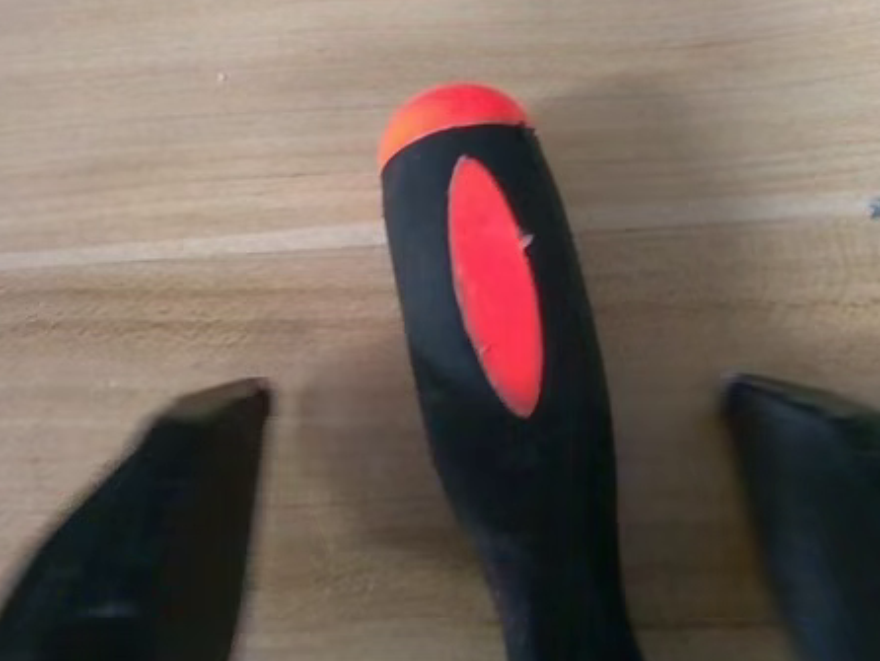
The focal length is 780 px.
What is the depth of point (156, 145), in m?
0.128
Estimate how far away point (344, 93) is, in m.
0.128
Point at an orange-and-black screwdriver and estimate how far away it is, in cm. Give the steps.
Position in the image: (496, 304)
Edges: (433, 452), (607, 417)
Size in the image = √((607 − 433)² + (452 − 417)²) = 177 px
Physical size ≈ 2.1 cm
Distance from the camera = focal length × physical size ÷ size in the image = 780 × 2.1 ÷ 177 = 9.3 cm
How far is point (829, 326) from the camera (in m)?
0.109
